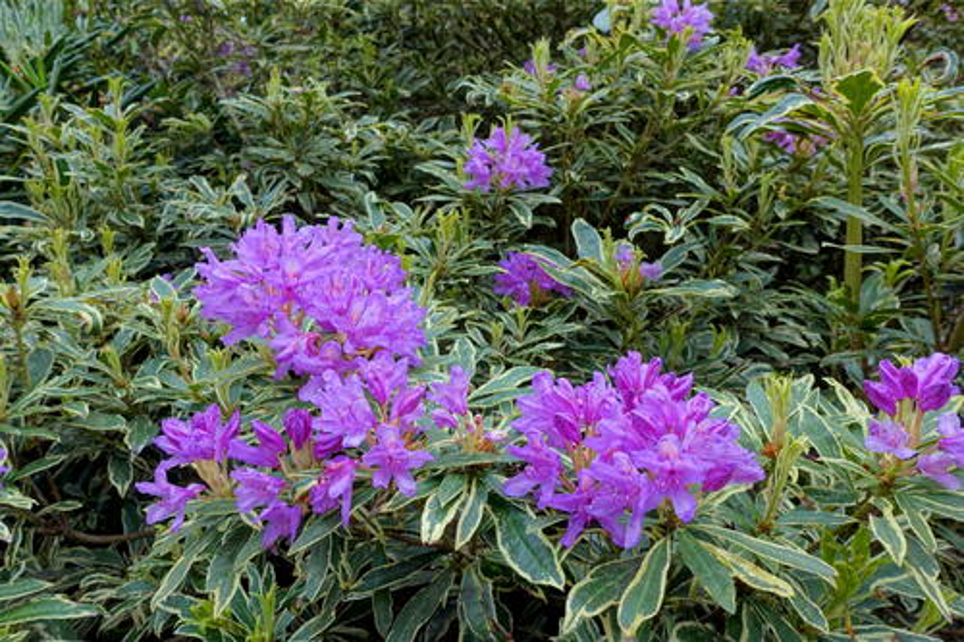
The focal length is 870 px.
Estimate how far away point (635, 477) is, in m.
0.478
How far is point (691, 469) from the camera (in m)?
0.466
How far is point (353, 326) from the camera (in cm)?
58.1
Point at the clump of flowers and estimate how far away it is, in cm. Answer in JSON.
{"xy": [625, 448], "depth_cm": 48.8}
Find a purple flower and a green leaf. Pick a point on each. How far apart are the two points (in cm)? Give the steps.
Purple flower: at (621, 498), depth ≈ 48.7 cm
Green leaf: at (772, 550), depth ≈ 49.2 cm
Gap in the image plane ≈ 9.1 cm
Depth gap = 49.2 - 48.7 = 0.5 cm
Total distance = √(gap in the image plane² + depth gap²) = √(9.1² + 0.5²) = 9.1 cm
